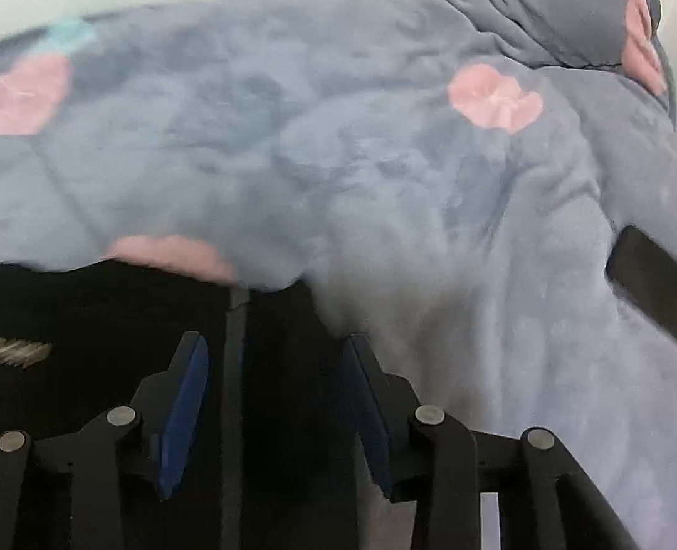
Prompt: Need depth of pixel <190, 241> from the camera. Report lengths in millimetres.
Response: I'd say 326mm.

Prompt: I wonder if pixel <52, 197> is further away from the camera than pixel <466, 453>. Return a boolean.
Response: True

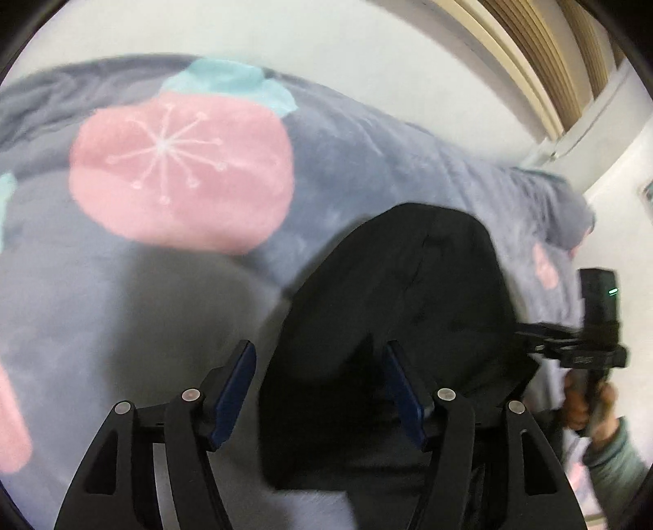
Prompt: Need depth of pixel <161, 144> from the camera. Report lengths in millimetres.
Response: I'd say 144mm.

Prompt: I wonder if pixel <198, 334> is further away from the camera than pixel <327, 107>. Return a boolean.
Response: False

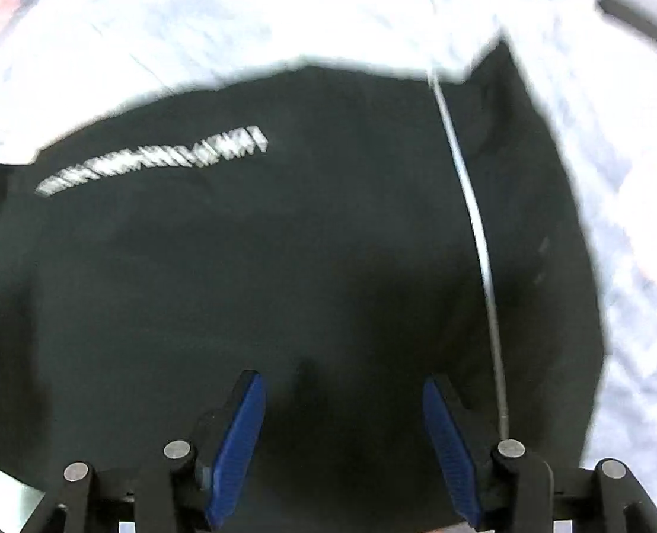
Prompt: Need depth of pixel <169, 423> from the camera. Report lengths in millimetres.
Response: I'd say 192mm.

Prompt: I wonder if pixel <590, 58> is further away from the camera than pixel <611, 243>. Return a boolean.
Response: True

